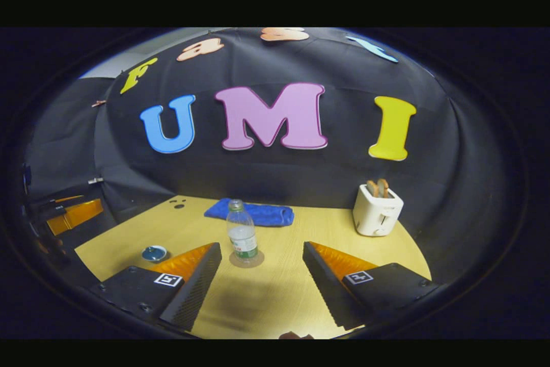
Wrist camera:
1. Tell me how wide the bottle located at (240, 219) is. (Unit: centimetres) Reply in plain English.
The bottle located at (240, 219) has a width of 5.9 cm.
